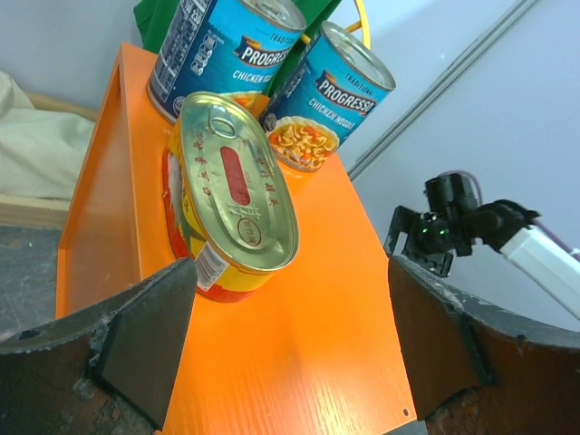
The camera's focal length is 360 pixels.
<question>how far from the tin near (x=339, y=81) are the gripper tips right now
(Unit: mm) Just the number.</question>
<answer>187</answer>
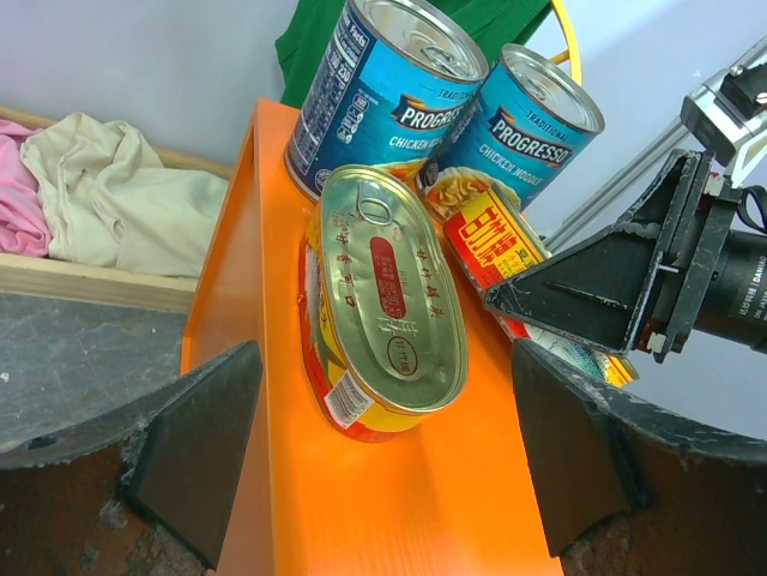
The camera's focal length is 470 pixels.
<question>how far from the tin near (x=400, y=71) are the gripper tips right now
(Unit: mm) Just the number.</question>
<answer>142</answer>
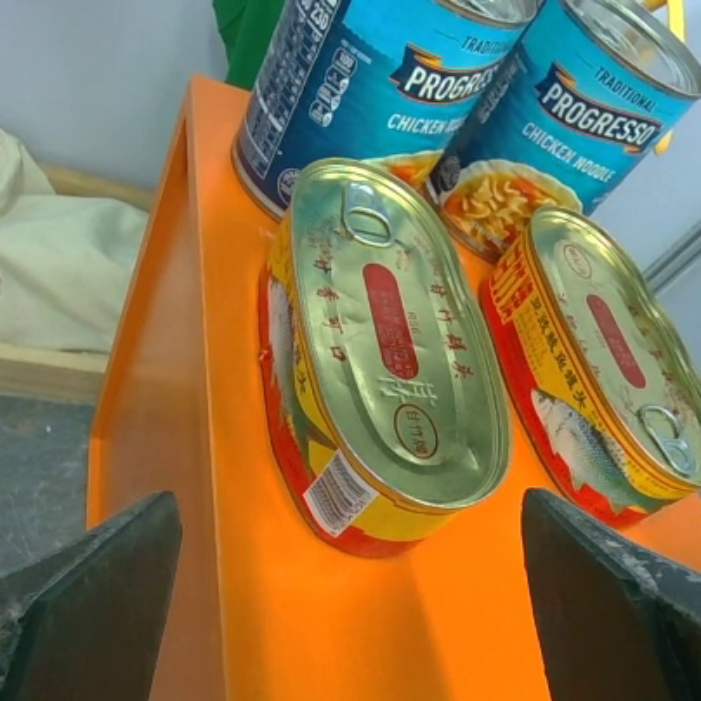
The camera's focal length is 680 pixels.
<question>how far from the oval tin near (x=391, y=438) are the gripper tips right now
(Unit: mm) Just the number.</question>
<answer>52</answer>
